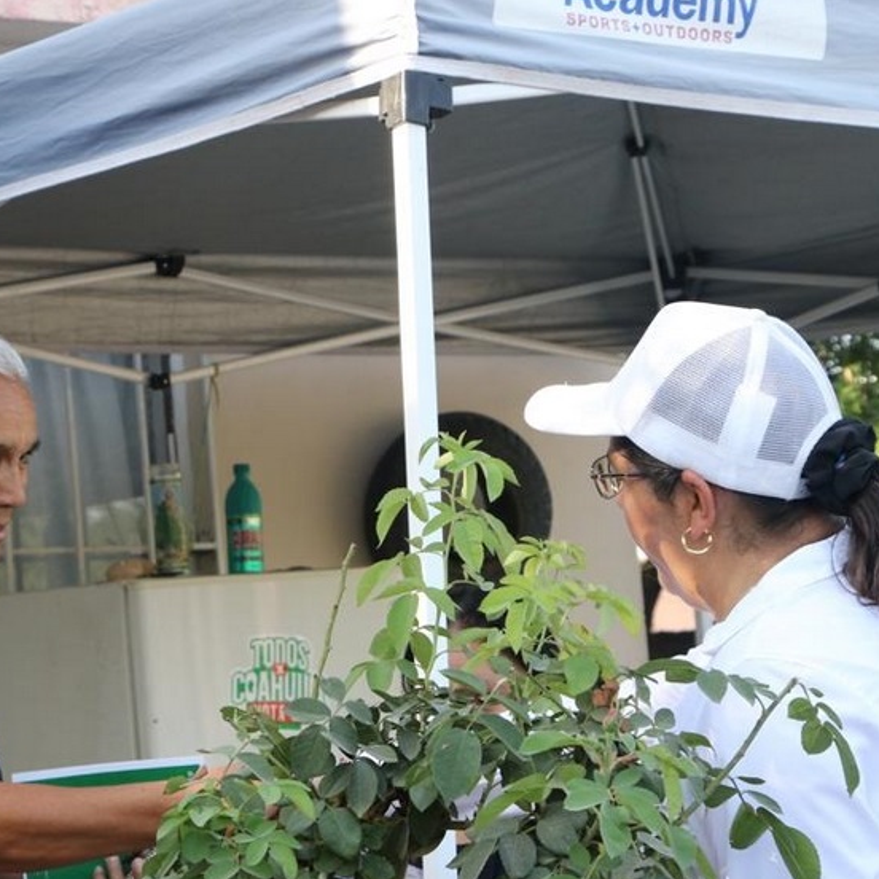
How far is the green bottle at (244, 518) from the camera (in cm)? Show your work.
Endpoints: (242, 462), (246, 574)
Real span ≈ 29.8 cm
Span in pixels = √((246 - 242)² + (574 - 462)²) = 112 px
Focal length ≈ 2210 px
Distance = focal length × real span / span in pixels = 2210 × 29.8 / 112 = 588.0 cm
